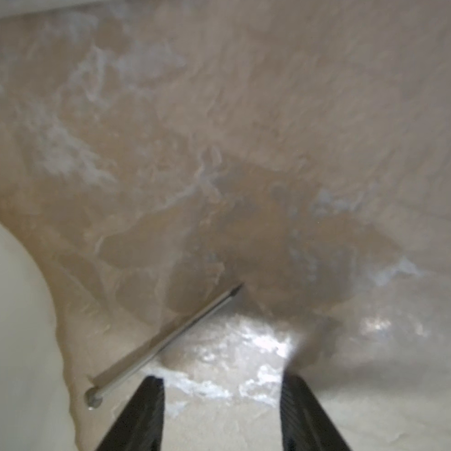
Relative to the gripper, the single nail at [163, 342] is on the left.
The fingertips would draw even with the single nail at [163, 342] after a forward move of 10 mm.
